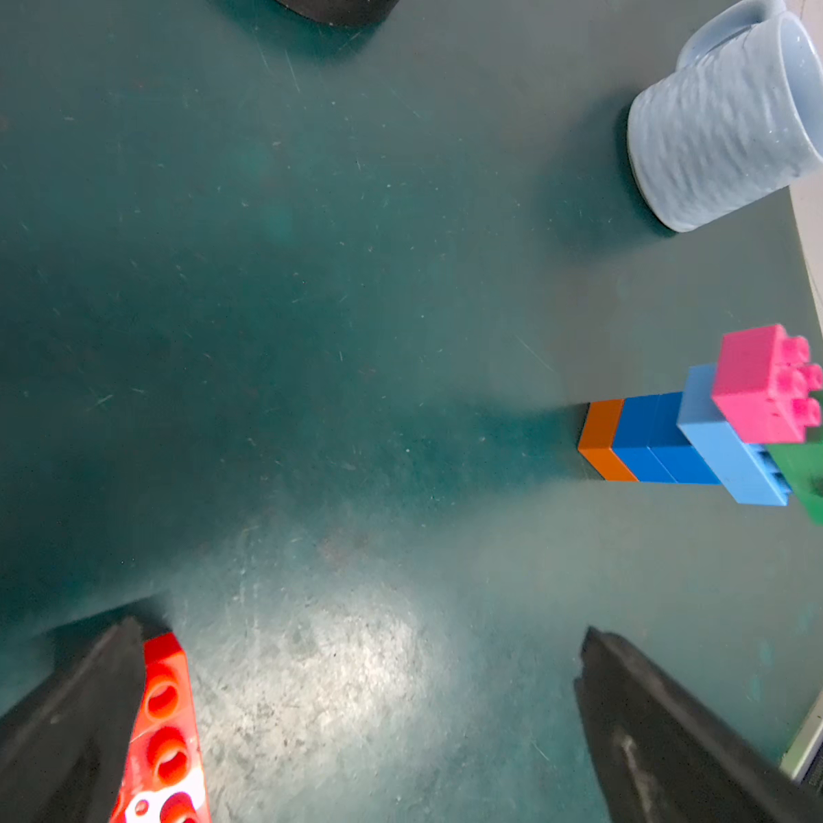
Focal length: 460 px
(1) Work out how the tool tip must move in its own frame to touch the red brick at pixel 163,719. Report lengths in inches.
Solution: 2.1 inches to the left, 1.4 inches down, 0.4 inches forward
